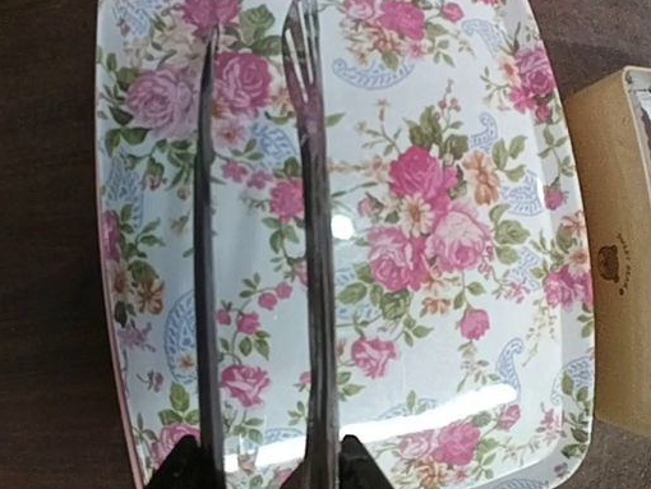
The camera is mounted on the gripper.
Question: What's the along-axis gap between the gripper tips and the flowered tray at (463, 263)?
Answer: 91 millimeters.

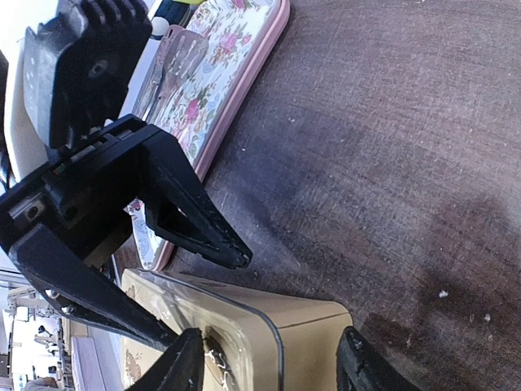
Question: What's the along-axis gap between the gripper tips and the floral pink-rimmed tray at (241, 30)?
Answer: 217 millimeters.

